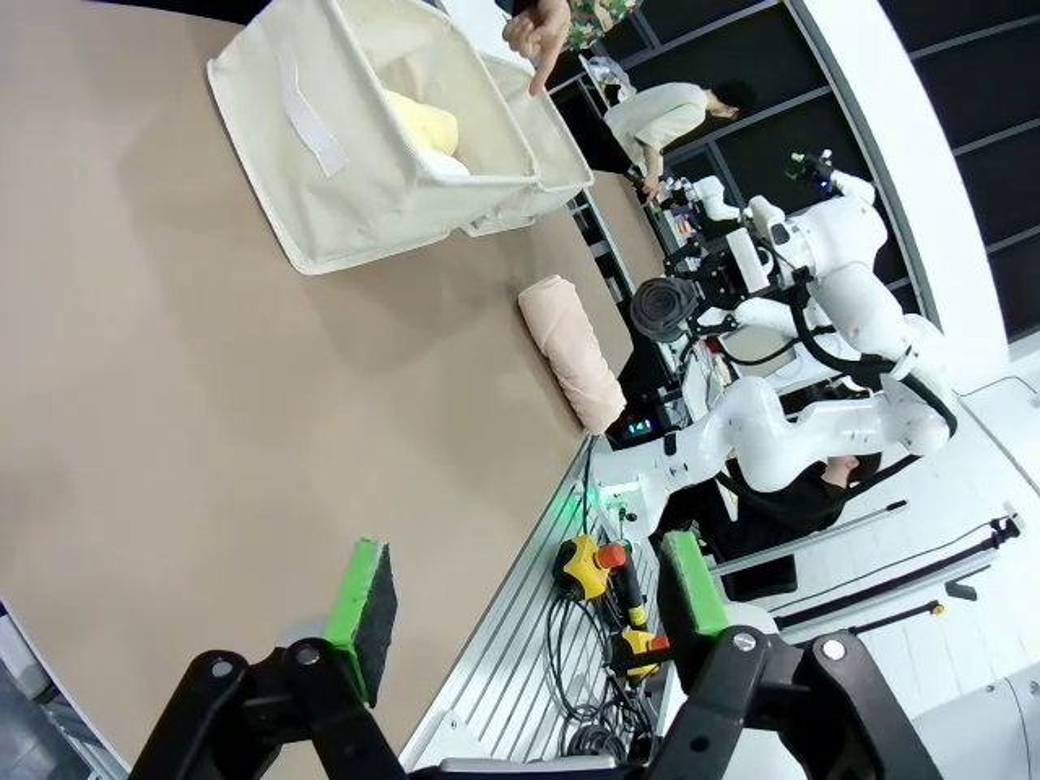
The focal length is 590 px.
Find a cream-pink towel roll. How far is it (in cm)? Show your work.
Location: (550, 304)
Opposite edges: (539, 281), (606, 428)
Size in the image = √((606 − 539)² + (428 − 281)²) = 162 px
Physical size ≈ 21.5 cm
Depth = focal length × physical size ÷ size in the image = 590 × 21.5 ÷ 162 = 78.3 cm
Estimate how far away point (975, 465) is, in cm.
319.6
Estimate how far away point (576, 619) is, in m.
0.898
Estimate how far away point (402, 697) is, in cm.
35.9
